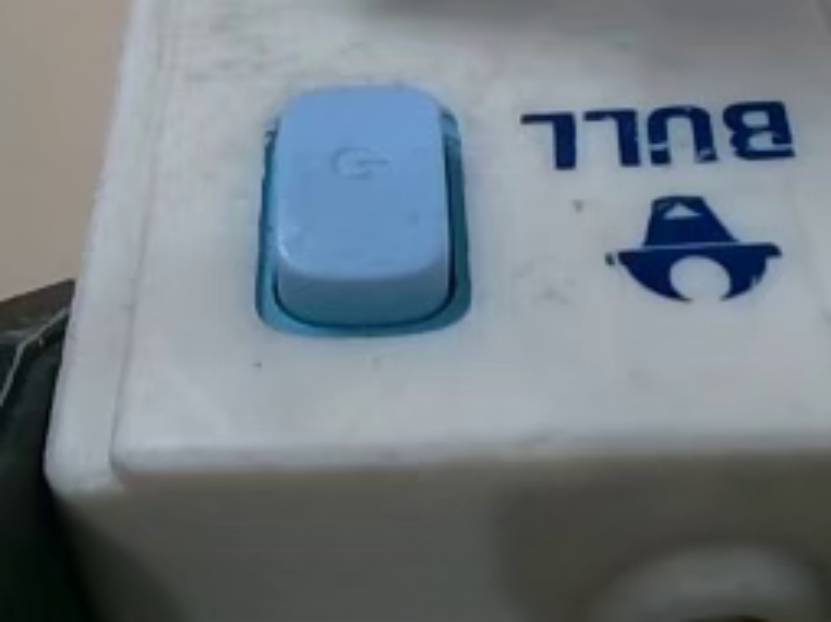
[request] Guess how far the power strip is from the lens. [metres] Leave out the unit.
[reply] 0.074
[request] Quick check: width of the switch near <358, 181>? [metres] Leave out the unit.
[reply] 0.011
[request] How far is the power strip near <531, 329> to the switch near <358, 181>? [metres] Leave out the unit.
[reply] 0.014
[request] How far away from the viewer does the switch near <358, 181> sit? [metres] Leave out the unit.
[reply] 0.078
